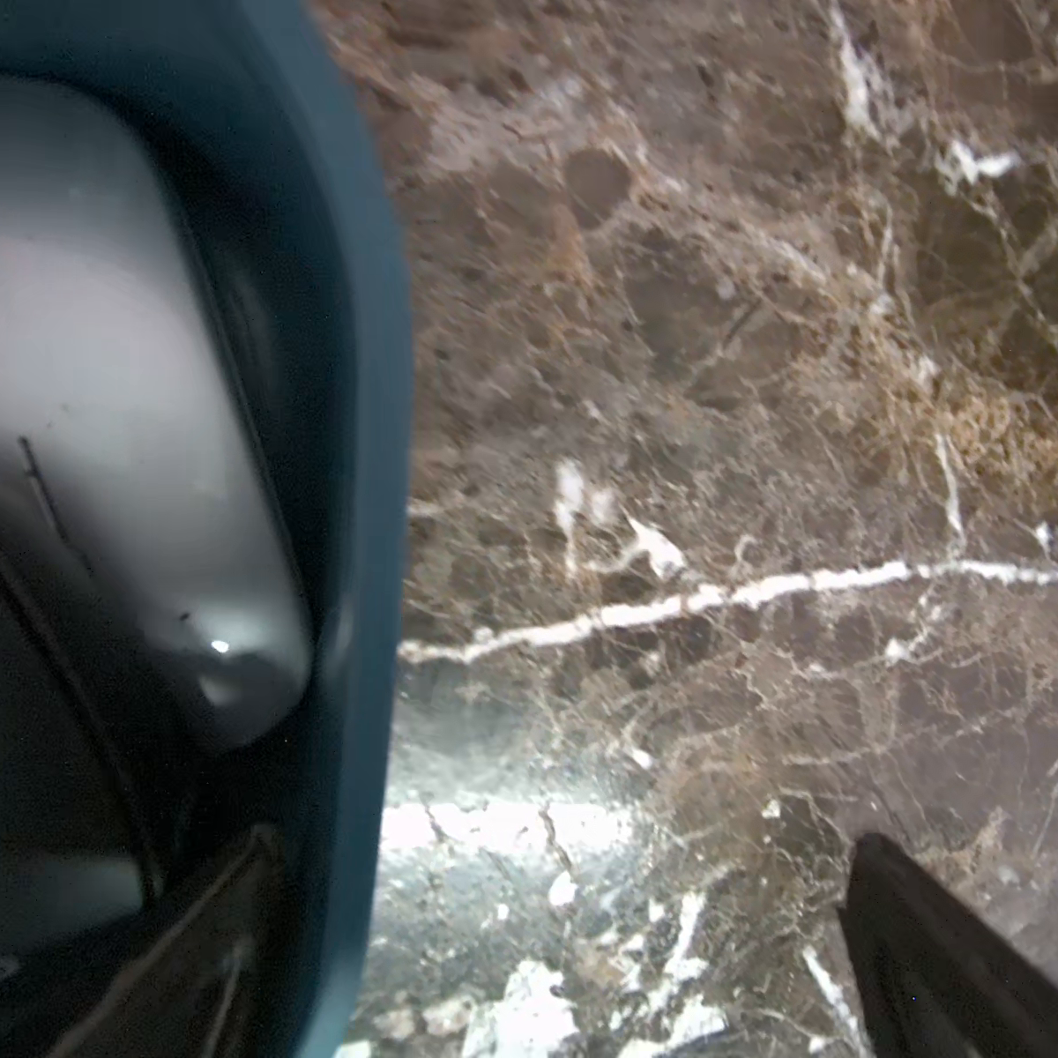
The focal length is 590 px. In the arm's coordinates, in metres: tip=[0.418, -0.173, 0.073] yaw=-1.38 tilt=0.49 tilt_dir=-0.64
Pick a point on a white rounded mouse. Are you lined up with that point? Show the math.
White rounded mouse: pixel (9, 349)
Spot straight below the gripper: (477, 711)
Error right in the image: about -0.076 m
Error up in the image: about 0.076 m
Image right, in the arm's axes = (cos(yaw), sin(yaw)) = (cos(-1.38), sin(-1.38)) = (0.190, -0.982)
Image up, in the arm's axes = (-sin(yaw), cos(yaw)) = (0.982, 0.190)
Move = error right * image right + error up * image up = -0.076 * (0.190, -0.982) + 0.076 * (0.982, 0.190) = (0.060, 0.089) m
Target = tip + move = (0.418, -0.173) + (0.060, 0.089) = (0.478, -0.084) m
Length of the move = sqrt(0.060^2 + 0.089^2) = 0.107 m
Lined up (within 0.02 m)? 0.107 >= 0.02, so no
